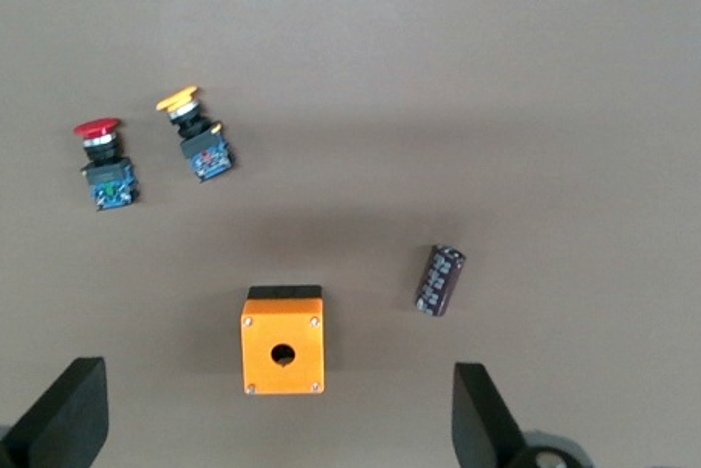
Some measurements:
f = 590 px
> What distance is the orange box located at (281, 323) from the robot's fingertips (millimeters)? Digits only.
368
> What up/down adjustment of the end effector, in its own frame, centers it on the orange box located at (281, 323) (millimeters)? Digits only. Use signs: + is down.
124
